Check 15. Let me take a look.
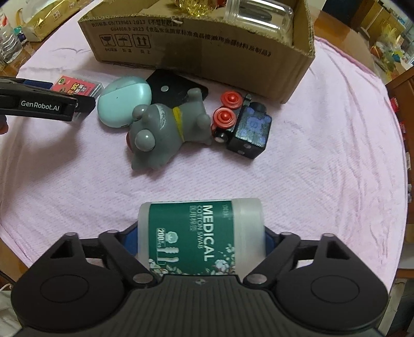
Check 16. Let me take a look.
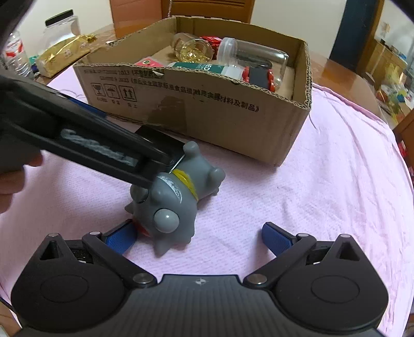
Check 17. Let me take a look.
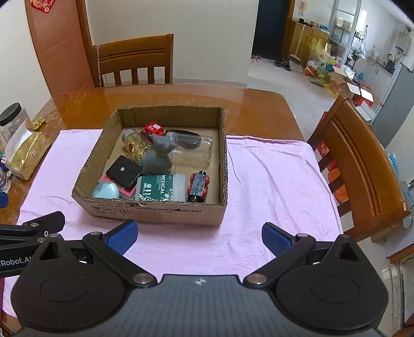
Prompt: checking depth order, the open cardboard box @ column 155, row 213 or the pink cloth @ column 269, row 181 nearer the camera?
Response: open cardboard box

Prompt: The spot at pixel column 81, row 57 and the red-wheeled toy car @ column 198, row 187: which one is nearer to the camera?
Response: red-wheeled toy car @ column 198, row 187

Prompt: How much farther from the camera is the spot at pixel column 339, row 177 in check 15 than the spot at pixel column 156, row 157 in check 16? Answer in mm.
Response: 67

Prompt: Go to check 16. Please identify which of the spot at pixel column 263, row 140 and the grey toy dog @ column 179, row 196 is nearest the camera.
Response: grey toy dog @ column 179, row 196

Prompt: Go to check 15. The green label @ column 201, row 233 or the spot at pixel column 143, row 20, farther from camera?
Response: spot at pixel column 143, row 20

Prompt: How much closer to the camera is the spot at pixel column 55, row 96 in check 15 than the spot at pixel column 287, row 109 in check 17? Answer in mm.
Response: 447

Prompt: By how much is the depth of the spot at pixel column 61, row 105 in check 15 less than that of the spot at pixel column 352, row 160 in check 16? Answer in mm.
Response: 78

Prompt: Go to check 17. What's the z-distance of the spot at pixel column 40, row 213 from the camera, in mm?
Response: 313

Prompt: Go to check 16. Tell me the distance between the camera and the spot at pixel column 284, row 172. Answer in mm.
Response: 176

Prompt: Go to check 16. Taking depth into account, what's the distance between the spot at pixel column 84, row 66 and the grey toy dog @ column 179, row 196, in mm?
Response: 175

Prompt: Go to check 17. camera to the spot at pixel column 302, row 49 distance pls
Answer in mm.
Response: 2575

